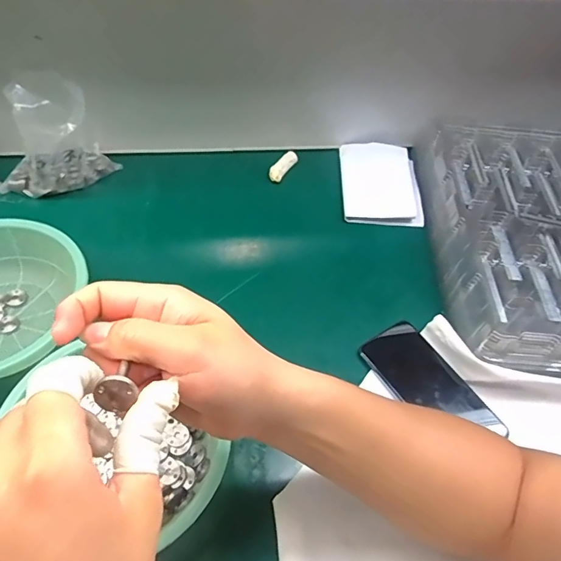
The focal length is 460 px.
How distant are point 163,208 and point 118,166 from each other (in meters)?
0.106

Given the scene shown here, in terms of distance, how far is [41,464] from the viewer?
0.168 metres

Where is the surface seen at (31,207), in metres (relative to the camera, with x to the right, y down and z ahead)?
(-0.329, -0.097, 0.607)

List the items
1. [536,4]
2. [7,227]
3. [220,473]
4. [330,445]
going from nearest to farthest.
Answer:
[330,445] → [220,473] → [7,227] → [536,4]

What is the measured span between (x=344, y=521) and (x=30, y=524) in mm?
303

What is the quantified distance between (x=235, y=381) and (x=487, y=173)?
0.530 meters

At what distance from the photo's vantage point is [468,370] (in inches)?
18.58

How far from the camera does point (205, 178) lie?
65.4 cm

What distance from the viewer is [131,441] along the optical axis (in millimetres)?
214

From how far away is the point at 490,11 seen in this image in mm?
581

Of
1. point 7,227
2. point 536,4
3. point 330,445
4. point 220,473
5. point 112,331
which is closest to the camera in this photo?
point 112,331

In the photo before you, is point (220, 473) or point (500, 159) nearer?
point (220, 473)

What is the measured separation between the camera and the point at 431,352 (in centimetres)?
50.2

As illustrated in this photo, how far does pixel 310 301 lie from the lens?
55.6 cm

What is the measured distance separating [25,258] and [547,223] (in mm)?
619

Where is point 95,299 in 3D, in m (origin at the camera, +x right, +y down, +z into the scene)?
(-0.104, 0.011, 0.258)

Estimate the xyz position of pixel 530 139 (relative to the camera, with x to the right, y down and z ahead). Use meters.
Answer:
(0.365, -0.206, 0.669)

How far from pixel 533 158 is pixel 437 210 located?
17.8cm

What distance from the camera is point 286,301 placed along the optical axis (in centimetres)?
55.2

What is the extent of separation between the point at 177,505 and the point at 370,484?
168 mm

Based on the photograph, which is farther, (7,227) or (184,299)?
(7,227)

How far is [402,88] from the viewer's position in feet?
2.156
